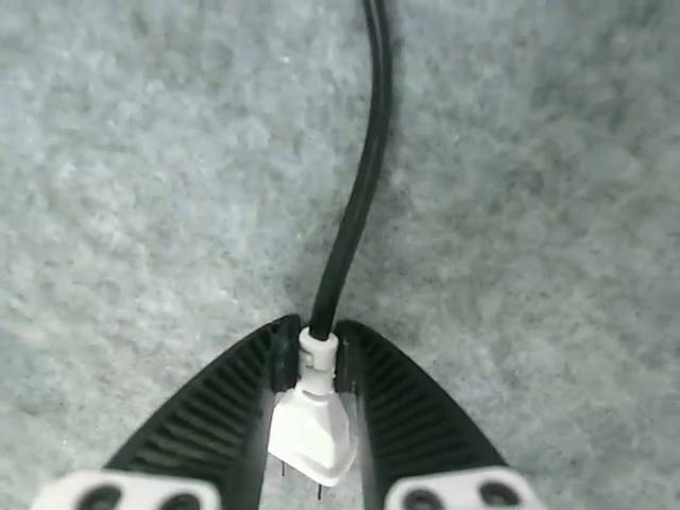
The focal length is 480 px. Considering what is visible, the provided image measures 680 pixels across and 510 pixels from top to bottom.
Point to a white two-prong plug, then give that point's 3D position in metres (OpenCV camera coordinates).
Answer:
(310, 426), at (-0.010, 0.044, 0.124)

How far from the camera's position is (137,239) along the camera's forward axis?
0.11m

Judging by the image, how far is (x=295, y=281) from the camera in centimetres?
11.7

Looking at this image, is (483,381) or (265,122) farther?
(483,381)

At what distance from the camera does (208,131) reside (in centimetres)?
10.3

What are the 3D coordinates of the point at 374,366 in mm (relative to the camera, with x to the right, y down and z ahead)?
(5, 25, 107)

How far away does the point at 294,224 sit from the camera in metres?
0.11

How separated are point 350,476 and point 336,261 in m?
0.07

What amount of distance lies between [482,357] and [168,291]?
8.2 cm

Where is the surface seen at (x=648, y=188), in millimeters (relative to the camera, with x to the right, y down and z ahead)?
(66, -15, 107)

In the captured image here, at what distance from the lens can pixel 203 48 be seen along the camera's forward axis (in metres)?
0.10

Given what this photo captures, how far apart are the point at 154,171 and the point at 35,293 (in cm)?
4.7

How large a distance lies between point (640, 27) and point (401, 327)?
0.08 metres

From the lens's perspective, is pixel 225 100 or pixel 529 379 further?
pixel 529 379

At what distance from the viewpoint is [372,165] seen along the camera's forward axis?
101mm

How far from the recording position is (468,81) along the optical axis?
9.8 cm

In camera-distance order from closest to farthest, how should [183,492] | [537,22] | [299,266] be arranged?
[183,492] → [537,22] → [299,266]

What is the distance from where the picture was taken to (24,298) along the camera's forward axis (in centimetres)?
12.1
